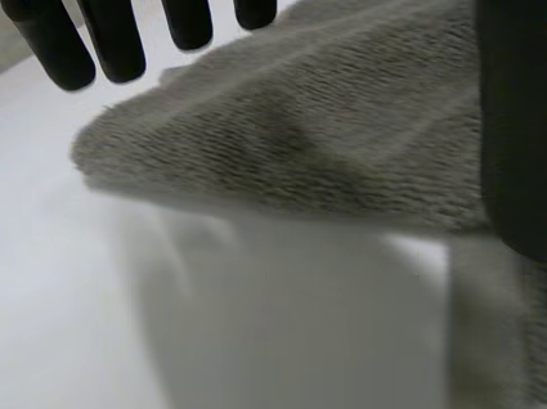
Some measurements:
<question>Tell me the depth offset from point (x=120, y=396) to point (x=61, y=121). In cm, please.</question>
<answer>The depth offset of point (x=61, y=121) relative to point (x=120, y=396) is 22.0 cm.</answer>
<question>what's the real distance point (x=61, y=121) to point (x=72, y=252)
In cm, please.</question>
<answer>Point (x=61, y=121) and point (x=72, y=252) are 19.1 cm apart.</answer>
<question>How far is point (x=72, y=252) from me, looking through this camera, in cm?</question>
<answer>Relative to the camera, point (x=72, y=252) sits at a depth of 31.8 cm.</answer>
